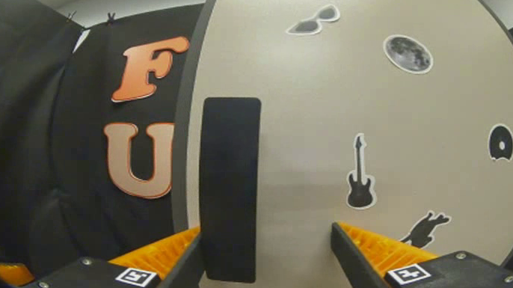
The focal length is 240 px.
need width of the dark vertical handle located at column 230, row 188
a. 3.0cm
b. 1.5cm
a

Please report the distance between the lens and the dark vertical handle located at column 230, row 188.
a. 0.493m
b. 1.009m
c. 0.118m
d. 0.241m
c

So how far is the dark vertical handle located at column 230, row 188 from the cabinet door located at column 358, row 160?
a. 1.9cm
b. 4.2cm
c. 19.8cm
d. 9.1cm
d

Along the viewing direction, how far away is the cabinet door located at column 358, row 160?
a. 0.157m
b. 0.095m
a

